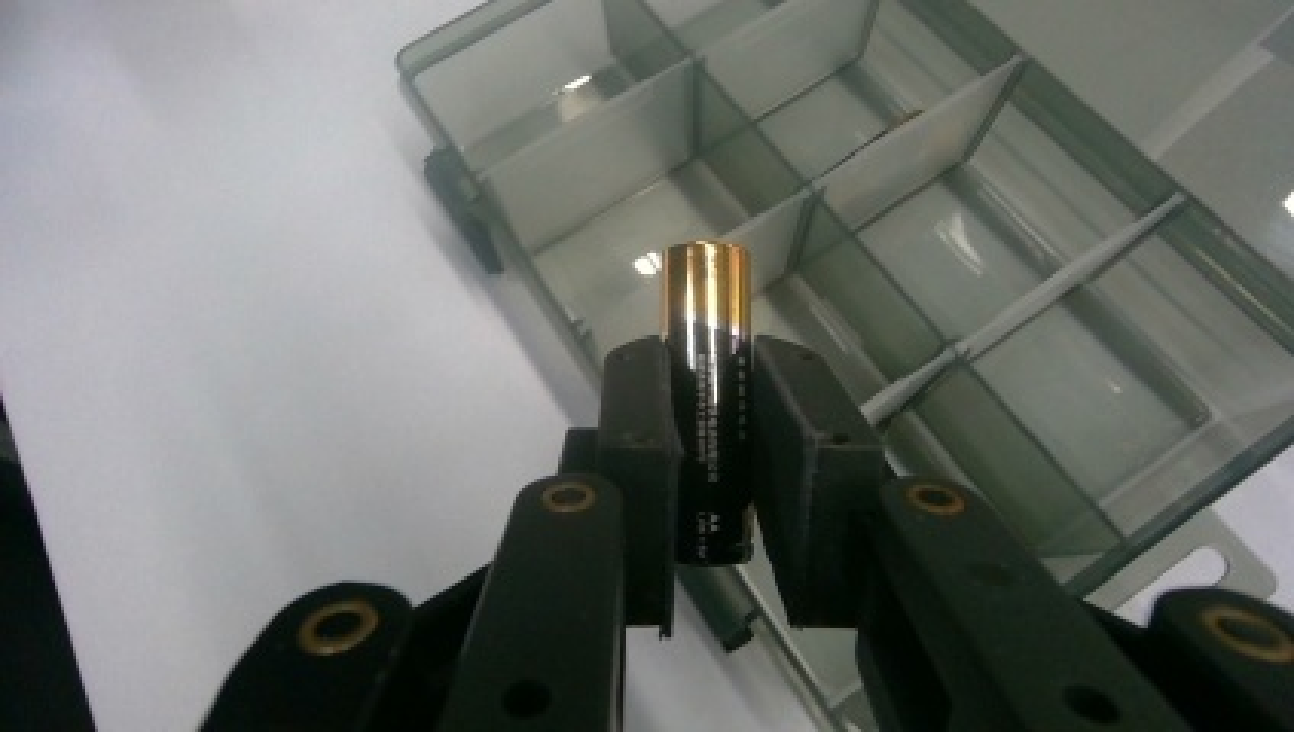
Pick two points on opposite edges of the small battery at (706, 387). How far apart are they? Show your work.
True size ≈ 4.7 cm
Endpoints: (706, 242), (706, 562)
Size in pixels = 562 - 242 = 320 px
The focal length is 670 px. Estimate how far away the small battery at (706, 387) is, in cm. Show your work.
Distance from the camera = focal length · true size / size in pixels = 670 · 4.7 / 320 = 9.8 cm
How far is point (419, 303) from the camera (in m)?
0.198
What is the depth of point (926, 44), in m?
0.207
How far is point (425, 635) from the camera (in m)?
0.063
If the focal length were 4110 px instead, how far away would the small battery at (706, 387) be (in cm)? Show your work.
Distance from the camera = focal length · true size / size in pixels = 4110 · 4.7 / 320 = 60.4 cm
